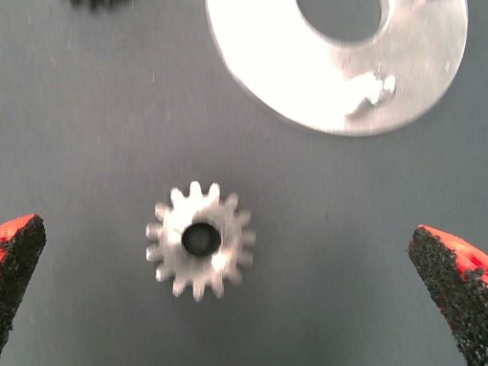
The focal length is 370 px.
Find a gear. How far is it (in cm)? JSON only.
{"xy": [197, 263], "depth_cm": 13.7}
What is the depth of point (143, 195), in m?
0.159
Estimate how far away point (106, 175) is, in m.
0.159
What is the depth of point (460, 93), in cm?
18.8
